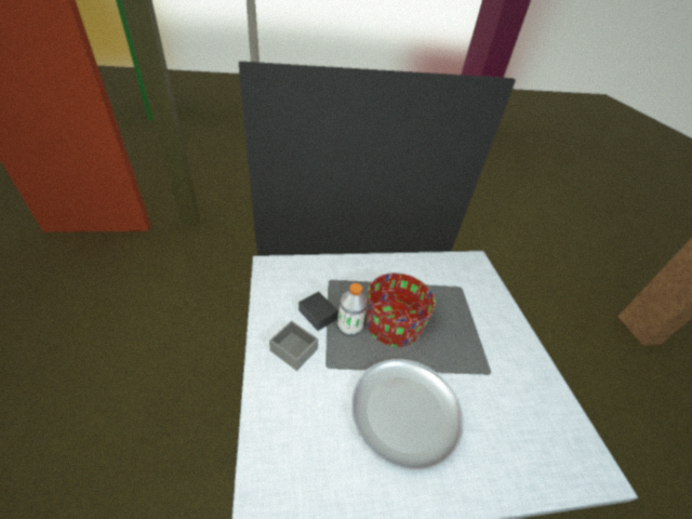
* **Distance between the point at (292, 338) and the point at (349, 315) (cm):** 16.8
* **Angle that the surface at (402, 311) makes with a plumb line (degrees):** 90
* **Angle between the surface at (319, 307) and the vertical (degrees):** 90
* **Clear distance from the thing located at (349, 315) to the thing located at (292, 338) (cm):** 8.0
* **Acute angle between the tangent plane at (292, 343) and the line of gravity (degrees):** 90
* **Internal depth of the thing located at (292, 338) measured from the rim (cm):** 4.3
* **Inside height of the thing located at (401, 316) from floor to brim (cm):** 10.5
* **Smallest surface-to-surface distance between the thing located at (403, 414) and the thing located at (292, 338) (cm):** 13.5
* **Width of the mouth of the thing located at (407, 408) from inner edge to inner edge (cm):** 25.1
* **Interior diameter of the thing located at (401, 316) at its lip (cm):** 17.3
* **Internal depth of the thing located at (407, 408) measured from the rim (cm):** 2.1
